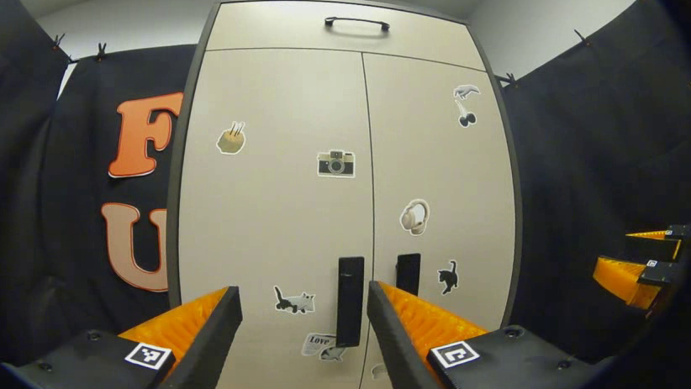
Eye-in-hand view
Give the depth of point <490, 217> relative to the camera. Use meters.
It's about 0.386 m away.
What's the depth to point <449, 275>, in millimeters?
Point <449, 275> sits about 365 mm away.
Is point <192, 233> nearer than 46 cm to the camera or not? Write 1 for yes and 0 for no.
1
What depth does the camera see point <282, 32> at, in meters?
Roughly 0.376 m.
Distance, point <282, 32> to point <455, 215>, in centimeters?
Estimated: 44.1 cm.
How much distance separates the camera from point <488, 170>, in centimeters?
Roughly 39.6 cm.
